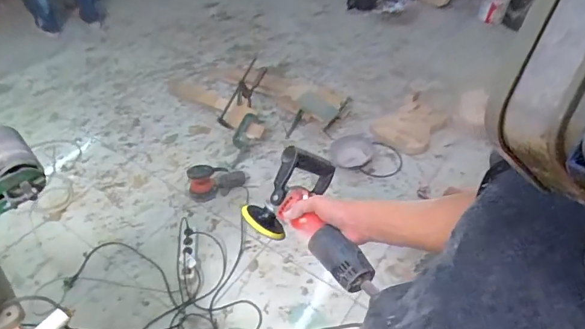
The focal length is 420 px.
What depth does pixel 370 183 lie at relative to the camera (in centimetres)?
185.3

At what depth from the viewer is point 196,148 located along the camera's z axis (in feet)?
6.16

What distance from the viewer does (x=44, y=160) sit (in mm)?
1773

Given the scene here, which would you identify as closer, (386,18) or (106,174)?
(106,174)

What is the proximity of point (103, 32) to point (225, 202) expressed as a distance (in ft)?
3.70

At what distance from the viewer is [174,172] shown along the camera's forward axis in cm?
176.2

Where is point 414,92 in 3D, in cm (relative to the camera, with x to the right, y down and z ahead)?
(61.6, -36.3, 212.3)

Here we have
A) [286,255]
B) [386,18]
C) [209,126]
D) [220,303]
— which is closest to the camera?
[220,303]

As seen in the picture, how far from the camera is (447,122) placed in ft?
6.74

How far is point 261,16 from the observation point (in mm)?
2747

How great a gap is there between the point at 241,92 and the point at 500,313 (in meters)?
1.74

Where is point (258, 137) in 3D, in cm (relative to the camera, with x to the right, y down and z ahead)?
(-15.7, -12.3, 190.1)

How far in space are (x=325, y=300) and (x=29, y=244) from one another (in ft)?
3.54

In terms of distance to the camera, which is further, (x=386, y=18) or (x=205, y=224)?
(x=386, y=18)

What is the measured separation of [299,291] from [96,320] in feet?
2.26

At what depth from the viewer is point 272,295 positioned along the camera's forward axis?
147.4cm

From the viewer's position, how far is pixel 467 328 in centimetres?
26.5

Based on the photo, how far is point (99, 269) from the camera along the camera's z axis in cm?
147.4

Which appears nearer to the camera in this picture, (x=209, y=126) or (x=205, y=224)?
(x=205, y=224)

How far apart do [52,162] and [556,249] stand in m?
1.94

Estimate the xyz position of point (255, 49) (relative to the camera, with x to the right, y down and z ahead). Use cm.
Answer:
(-21.3, -65.8, 238.2)

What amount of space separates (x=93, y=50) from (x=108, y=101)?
14.06 inches

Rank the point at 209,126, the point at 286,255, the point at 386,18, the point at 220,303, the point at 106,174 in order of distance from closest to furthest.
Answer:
the point at 220,303
the point at 286,255
the point at 106,174
the point at 209,126
the point at 386,18
